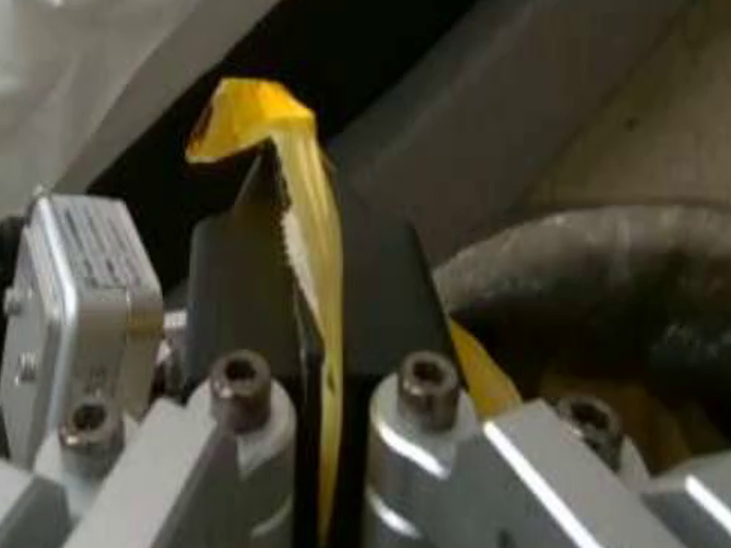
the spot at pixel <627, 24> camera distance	78.5 cm
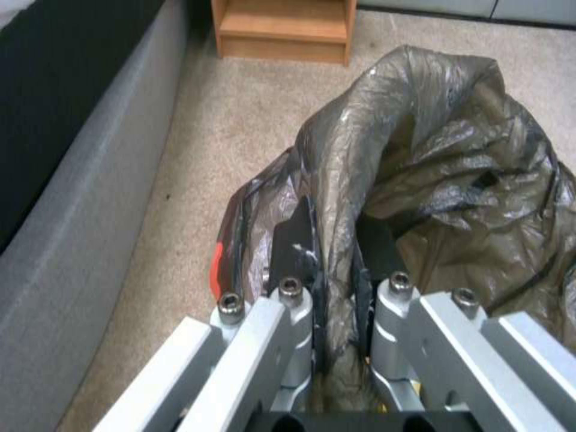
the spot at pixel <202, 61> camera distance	87.4 cm
